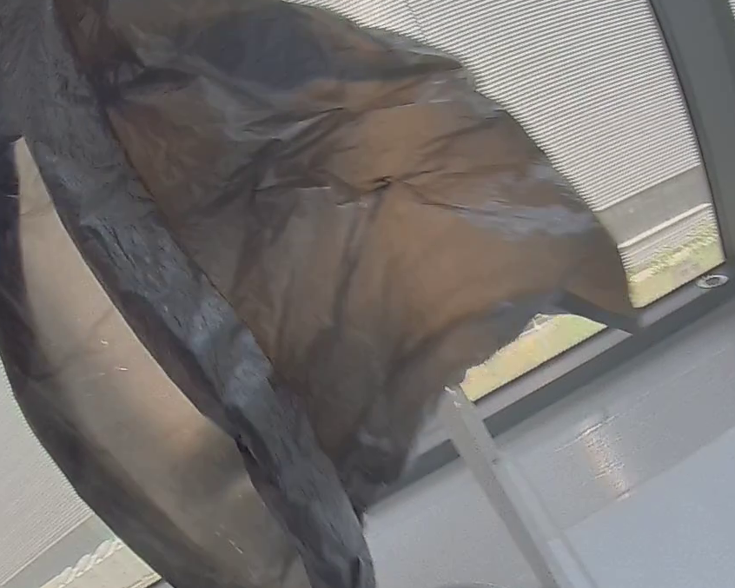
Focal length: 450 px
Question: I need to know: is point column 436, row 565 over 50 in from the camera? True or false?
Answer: False

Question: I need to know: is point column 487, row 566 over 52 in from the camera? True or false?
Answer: False

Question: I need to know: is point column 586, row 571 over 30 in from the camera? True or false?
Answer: False

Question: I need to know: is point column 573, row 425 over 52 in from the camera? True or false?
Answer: False

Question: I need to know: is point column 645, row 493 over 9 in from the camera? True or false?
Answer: True

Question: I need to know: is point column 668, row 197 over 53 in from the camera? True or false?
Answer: False

